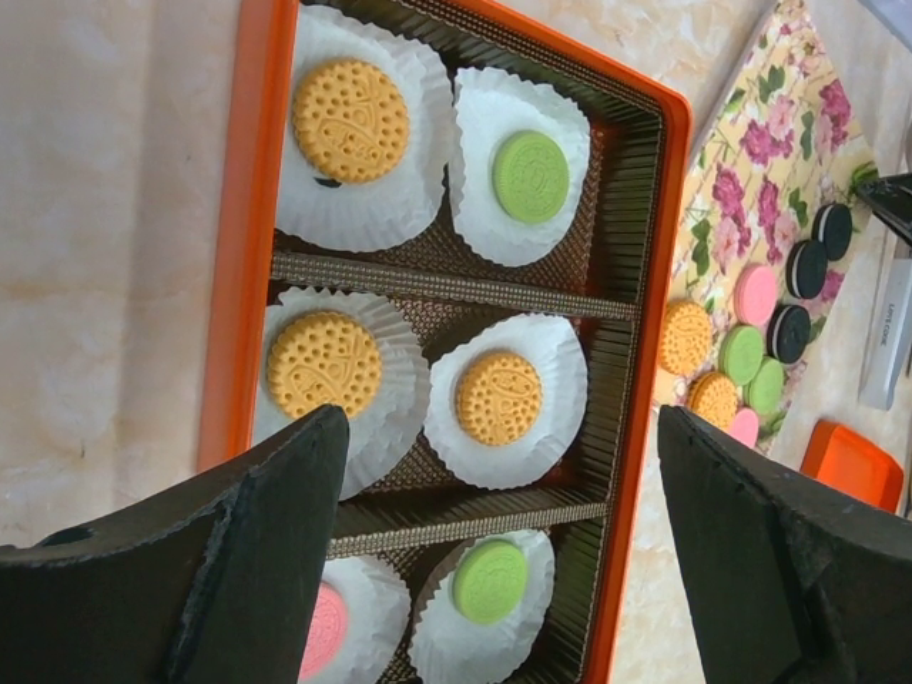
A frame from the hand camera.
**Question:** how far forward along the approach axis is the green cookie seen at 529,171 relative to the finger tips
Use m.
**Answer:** 0.181 m from the fingertips.

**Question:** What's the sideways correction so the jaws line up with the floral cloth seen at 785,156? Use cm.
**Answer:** 21.5 cm right, roughly.

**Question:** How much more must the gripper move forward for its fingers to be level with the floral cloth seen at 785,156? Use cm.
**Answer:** 32.4 cm forward.

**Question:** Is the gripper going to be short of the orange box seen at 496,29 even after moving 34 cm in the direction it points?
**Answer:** No

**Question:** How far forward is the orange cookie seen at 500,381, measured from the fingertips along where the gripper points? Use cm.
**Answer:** Approx. 10.3 cm.

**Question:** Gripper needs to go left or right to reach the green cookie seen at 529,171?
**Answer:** I'm going with right.

